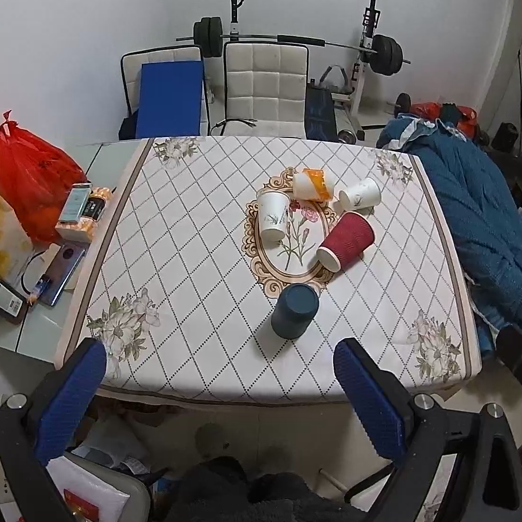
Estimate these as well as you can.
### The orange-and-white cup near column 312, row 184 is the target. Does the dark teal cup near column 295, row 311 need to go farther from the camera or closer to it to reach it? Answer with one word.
Farther.

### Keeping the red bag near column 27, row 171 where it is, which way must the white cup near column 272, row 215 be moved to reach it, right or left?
Left.

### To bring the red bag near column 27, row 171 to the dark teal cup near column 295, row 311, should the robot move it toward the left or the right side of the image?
Right.

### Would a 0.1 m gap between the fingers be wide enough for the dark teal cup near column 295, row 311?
Yes.

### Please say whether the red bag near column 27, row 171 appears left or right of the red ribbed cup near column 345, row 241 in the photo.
Left.

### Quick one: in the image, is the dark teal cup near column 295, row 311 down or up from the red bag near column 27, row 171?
Down.

